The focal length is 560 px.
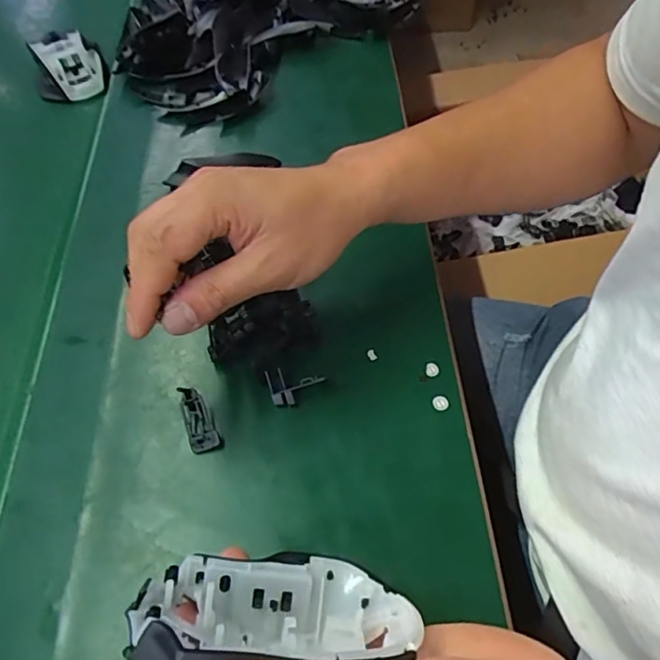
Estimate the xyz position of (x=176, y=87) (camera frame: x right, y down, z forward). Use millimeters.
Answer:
(-151, -239, 549)

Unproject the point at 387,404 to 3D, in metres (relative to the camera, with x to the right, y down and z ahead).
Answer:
(0.040, 0.052, 0.386)

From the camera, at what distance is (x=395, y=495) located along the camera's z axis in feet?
1.152

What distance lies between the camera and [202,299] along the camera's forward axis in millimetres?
305

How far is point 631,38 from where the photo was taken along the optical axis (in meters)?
0.346

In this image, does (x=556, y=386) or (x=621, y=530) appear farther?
(x=556, y=386)

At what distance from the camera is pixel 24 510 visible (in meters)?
0.341

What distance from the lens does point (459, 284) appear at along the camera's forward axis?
0.839 m

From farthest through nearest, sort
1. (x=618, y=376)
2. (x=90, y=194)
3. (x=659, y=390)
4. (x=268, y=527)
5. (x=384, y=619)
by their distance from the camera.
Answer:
(x=90, y=194)
(x=268, y=527)
(x=618, y=376)
(x=659, y=390)
(x=384, y=619)

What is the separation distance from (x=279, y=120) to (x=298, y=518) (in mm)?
384

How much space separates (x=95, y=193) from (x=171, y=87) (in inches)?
5.59

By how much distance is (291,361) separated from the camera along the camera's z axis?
15.64 inches

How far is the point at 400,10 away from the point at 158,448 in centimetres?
53.4

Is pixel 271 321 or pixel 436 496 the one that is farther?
pixel 271 321

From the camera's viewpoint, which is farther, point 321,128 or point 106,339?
point 321,128

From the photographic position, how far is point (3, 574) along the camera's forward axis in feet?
1.047

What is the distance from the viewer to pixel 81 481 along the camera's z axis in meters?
0.350

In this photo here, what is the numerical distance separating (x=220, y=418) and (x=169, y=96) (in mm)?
347

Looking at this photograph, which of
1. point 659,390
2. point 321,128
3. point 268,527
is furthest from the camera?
point 321,128

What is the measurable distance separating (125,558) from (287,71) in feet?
1.570

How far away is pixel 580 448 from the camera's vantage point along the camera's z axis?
1.070ft

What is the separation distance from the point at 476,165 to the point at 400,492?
0.216m

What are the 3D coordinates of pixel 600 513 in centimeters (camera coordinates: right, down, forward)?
(14.9, 10.1, 30.7)
